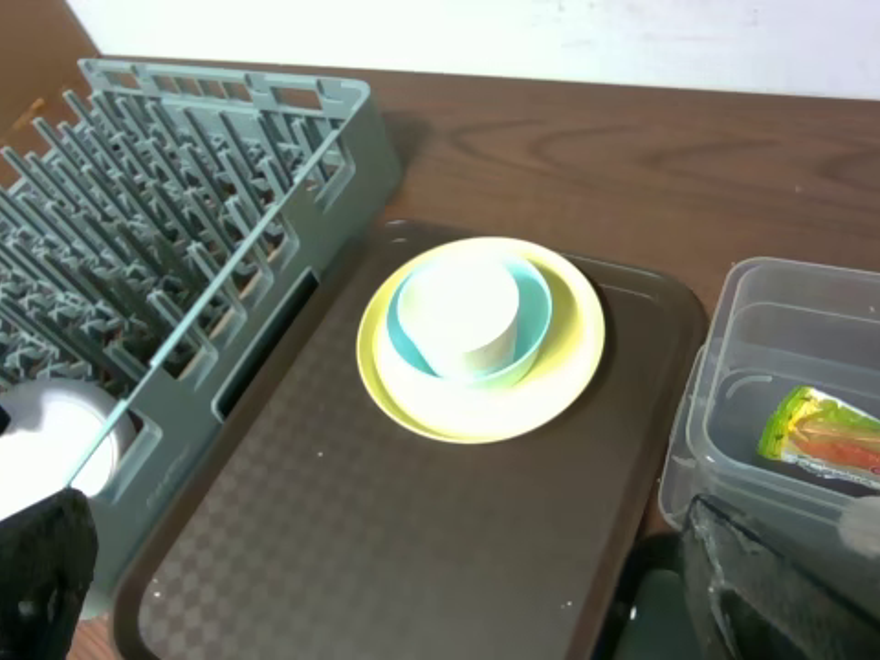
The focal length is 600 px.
What is the separation between the fingertips and the blue bowl at pixel (534,318)? About 33.0 centimeters
Is the snack wrapper at pixel (831,439) left or right of the gripper, and by how much? Right 25.4 centimeters
Which way should I jog the tool to line it up with the small white cup at pixel (461,292), left or right? Right
What's the approach distance from the fingertips to the small white cup at pixel (461,292)? About 28.4 centimeters
